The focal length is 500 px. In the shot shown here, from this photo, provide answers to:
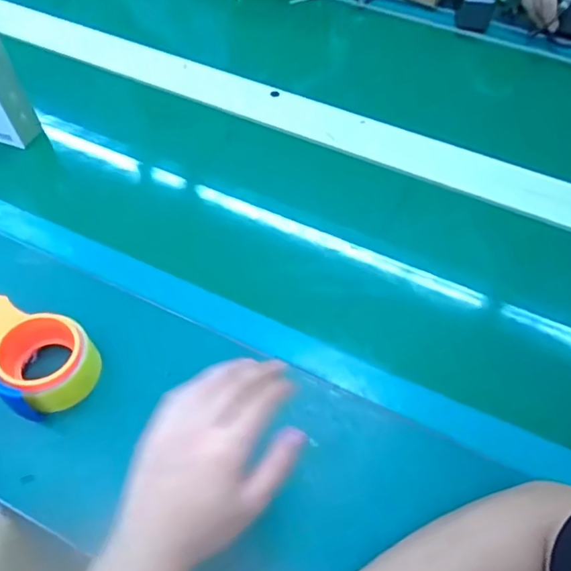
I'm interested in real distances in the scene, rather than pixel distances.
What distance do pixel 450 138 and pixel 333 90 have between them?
0.311 meters

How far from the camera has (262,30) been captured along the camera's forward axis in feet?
3.690

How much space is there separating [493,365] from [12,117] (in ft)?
4.382

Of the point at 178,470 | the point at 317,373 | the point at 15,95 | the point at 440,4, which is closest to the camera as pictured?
the point at 178,470

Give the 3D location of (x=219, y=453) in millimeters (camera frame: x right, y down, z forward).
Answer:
(-44, 113, 326)

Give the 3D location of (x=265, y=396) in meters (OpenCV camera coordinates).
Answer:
(-0.014, 0.081, 0.356)

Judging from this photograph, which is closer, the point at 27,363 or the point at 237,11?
the point at 27,363

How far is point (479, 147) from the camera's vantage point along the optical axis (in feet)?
4.144

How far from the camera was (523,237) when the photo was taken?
109.7 cm

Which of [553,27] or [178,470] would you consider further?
[553,27]

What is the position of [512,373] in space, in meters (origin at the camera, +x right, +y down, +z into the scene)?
(0.658, 0.260, 1.429)

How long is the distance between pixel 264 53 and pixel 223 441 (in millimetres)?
1091

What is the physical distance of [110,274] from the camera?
633 millimetres

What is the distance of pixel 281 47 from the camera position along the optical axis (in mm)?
1184

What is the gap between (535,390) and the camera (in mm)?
1363

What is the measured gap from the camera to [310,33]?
3.664 ft

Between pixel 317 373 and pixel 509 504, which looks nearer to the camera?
pixel 509 504

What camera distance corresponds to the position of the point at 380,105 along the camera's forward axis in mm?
1264

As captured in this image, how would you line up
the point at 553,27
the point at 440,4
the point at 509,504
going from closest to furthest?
the point at 509,504 → the point at 553,27 → the point at 440,4

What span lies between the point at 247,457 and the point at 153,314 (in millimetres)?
314

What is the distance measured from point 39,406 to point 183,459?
0.824ft

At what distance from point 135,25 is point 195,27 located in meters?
0.177

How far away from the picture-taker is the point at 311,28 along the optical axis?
110.2 centimetres
